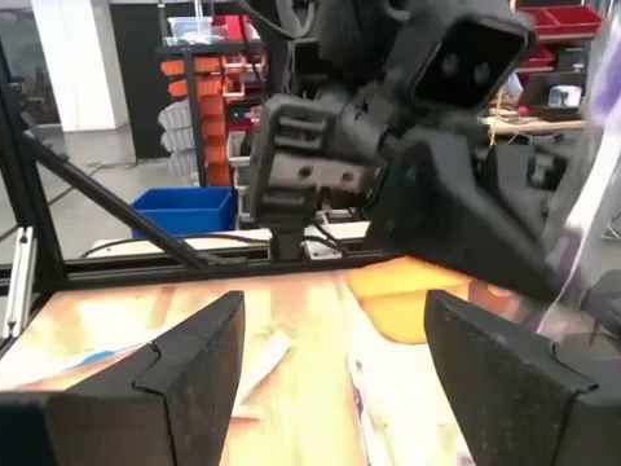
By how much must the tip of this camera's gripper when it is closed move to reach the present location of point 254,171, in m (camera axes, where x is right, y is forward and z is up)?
(-0.030, 0.069, 0.045)

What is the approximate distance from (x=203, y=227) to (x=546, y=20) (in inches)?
170.69

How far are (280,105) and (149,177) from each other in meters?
4.064

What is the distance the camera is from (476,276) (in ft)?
0.542

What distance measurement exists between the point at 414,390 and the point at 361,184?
12.00 inches

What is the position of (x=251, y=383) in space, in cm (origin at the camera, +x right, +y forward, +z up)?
(-6.2, 43.3, -15.7)

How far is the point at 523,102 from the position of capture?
8.501 ft

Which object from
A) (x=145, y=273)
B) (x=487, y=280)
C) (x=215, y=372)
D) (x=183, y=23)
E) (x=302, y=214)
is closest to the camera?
(x=215, y=372)

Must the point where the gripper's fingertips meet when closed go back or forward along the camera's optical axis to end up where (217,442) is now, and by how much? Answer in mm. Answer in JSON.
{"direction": "back", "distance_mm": 28}

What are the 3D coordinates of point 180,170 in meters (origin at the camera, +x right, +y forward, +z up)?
(-0.848, 2.687, 0.409)

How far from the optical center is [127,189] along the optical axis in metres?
3.584

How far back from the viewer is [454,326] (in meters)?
0.090

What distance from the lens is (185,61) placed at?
7.716 ft

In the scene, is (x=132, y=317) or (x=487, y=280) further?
(x=132, y=317)

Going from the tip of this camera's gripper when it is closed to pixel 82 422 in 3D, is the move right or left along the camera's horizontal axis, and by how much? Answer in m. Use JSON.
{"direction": "left", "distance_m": 0.027}

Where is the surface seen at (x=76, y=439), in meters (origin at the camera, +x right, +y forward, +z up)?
(-0.021, 0.037, -0.019)

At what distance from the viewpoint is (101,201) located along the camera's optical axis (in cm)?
56.6

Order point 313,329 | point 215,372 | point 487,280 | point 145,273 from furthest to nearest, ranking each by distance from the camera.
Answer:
point 145,273 → point 313,329 → point 487,280 → point 215,372

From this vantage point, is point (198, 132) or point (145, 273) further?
point (198, 132)

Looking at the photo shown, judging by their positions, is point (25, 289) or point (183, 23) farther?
point (183, 23)

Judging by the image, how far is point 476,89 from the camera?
20.8 centimetres

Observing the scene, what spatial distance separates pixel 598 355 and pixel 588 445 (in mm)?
504

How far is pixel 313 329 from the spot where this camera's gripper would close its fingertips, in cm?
42.3

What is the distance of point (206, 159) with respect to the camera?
2617 millimetres

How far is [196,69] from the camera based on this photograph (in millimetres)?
2384

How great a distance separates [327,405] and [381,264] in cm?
29.2

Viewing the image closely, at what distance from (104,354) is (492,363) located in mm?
495
